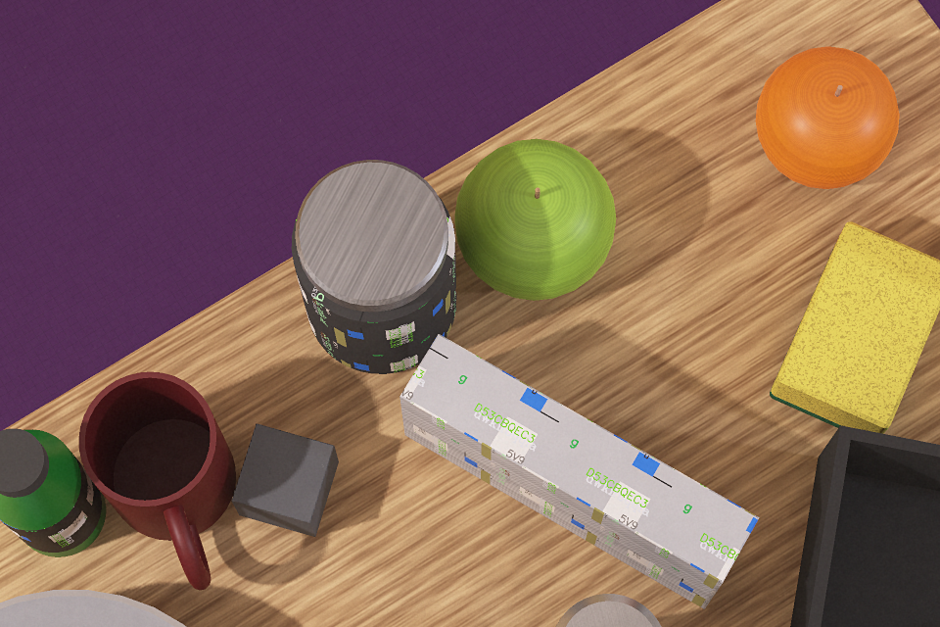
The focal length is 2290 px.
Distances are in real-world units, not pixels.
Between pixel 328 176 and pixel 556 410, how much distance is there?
15.7 centimetres

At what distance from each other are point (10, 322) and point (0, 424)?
0.328ft

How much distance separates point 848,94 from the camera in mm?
1169

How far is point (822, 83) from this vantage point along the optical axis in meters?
1.171

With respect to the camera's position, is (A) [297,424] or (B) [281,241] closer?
(A) [297,424]

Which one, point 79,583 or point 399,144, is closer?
point 79,583

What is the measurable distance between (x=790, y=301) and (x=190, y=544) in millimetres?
345

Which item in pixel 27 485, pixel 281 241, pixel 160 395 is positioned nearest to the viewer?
pixel 27 485

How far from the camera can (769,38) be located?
4.104ft

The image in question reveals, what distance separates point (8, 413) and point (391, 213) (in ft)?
3.797

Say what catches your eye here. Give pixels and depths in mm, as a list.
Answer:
- cube (285,480): 1143 mm
- sponge (861,332): 1166 mm

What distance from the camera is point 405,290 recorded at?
1079 millimetres

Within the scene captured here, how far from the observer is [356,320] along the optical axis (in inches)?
43.15

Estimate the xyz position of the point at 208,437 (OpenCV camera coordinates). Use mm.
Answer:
(-136, 64, 1187)

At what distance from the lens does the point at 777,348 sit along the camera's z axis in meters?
1.204

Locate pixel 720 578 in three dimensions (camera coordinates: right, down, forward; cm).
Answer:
(11.8, 12.5, 108.3)

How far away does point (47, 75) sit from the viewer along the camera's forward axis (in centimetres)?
225.7

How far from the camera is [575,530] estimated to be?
1.167 metres
